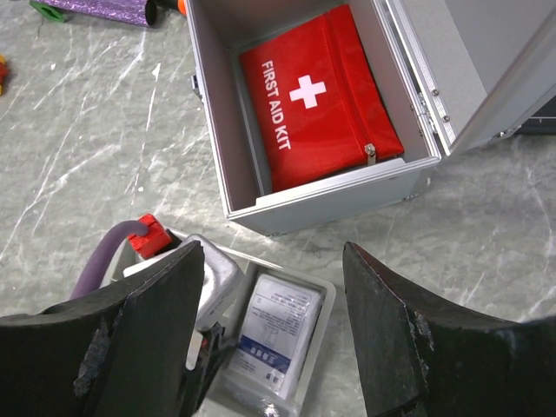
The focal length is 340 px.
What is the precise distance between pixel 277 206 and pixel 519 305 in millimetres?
240

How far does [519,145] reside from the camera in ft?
1.086

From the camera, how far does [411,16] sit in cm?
25.2

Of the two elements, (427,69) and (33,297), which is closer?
(427,69)

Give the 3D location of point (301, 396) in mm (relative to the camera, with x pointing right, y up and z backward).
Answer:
(14, -165, -296)

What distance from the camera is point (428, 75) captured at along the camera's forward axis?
0.239m

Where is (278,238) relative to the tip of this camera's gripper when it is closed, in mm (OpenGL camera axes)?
(-1, -15, -217)

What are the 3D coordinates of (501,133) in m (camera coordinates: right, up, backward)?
(0.136, 0.046, -0.211)

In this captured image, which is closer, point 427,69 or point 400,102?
point 427,69

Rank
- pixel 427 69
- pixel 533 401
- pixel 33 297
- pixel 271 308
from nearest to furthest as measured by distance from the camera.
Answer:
pixel 533 401 < pixel 427 69 < pixel 271 308 < pixel 33 297

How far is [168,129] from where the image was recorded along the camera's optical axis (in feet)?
1.403

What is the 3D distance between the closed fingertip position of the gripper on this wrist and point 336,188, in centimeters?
10.8

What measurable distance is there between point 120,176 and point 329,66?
0.286m

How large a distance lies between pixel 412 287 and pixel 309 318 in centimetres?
22.4

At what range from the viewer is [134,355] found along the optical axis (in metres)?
0.081

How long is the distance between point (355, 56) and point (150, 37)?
29.2 centimetres

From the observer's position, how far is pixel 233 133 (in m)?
0.334

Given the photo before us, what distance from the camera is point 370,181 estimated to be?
9.45 inches

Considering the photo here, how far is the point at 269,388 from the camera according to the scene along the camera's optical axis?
298mm

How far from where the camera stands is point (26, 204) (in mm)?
454

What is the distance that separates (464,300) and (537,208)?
0.360 feet

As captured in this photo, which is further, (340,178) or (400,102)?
(400,102)

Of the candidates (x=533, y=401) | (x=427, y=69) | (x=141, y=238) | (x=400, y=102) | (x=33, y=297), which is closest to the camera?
(x=533, y=401)

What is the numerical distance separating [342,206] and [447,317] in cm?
23.4

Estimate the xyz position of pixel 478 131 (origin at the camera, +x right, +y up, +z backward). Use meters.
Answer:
(0.113, 0.044, -0.197)

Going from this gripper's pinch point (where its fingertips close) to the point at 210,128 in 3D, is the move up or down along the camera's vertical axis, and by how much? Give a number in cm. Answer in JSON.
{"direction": "up", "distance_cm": 8.1}

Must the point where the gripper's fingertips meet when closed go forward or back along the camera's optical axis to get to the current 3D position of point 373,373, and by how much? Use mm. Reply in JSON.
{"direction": "back", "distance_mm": 54}
